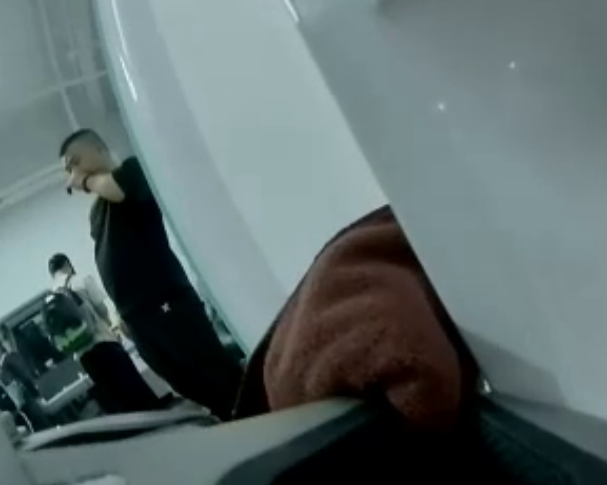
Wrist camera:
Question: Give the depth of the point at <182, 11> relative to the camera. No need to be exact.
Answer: about 50 cm

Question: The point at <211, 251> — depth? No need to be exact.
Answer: about 49 cm

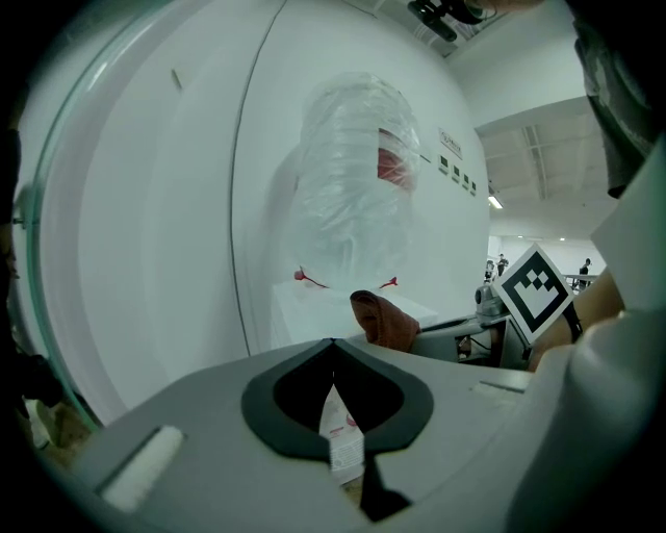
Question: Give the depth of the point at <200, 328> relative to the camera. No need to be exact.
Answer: about 36 cm

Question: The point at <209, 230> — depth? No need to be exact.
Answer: about 34 cm

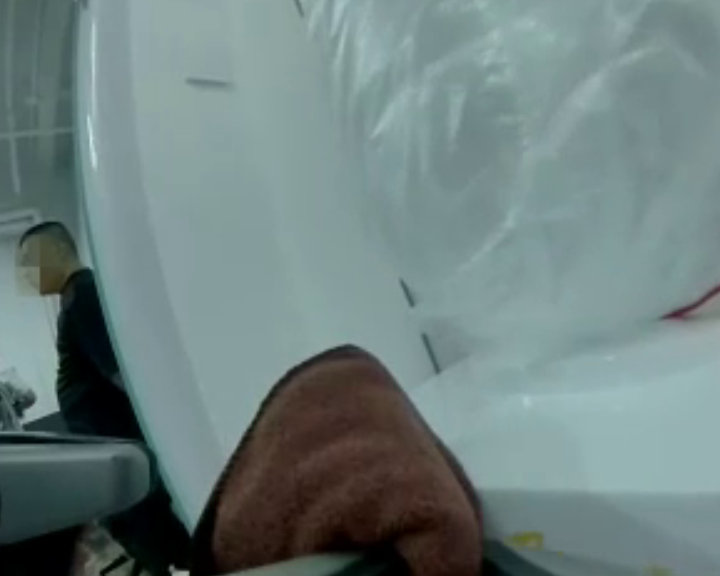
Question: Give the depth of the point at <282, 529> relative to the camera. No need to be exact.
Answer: about 10 cm

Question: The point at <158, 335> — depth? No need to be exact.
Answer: about 54 cm

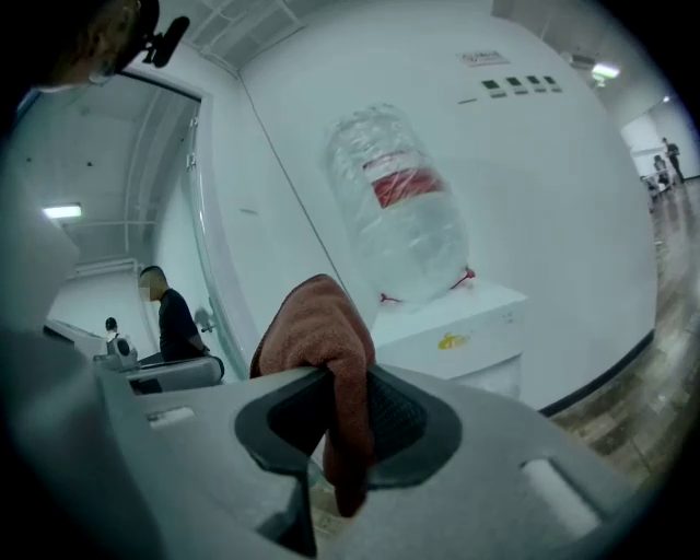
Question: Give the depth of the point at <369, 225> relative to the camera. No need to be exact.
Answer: about 29 cm

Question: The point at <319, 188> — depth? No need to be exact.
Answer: about 56 cm

